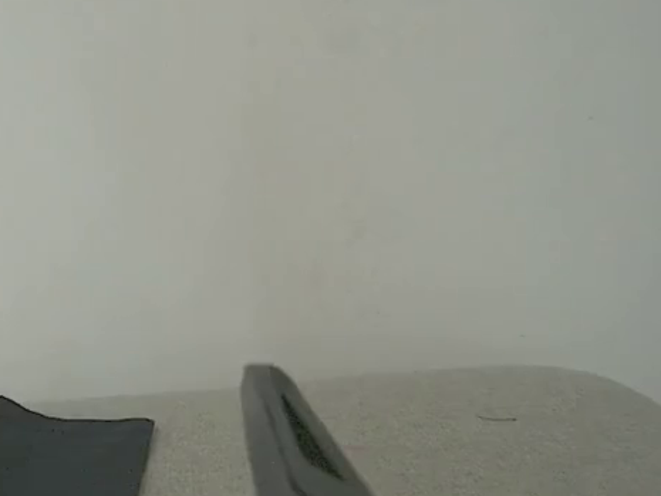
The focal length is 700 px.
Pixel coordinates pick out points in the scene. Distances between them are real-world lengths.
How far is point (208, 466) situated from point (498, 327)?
13.13 inches

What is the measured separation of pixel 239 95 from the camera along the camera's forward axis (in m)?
0.517

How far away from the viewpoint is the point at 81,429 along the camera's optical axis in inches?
15.37

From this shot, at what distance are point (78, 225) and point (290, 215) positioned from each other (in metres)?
0.164

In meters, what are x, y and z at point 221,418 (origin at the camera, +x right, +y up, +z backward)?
(-0.064, -0.102, -0.418)

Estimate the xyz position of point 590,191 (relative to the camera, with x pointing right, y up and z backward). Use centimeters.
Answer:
(18.5, 4.1, -60.7)

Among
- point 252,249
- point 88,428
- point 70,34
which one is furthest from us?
point 252,249

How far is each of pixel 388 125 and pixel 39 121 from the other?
25.5 cm

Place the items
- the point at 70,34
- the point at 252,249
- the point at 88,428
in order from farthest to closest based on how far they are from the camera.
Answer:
the point at 252,249 → the point at 70,34 → the point at 88,428

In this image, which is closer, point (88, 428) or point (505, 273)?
point (88, 428)

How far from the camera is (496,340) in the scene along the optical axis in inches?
25.15

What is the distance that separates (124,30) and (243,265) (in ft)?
0.657

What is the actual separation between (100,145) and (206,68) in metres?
0.095

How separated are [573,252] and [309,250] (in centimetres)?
20.4

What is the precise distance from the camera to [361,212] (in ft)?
1.877

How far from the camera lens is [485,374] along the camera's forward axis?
51.1 centimetres

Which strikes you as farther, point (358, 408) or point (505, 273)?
point (505, 273)

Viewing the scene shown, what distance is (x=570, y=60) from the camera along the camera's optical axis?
565mm

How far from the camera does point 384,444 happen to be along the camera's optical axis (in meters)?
0.404

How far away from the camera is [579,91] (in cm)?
57.5

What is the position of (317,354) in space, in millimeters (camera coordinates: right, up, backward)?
(-12, -90, -609)

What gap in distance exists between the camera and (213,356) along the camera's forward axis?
0.590 m

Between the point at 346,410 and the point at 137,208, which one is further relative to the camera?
the point at 137,208
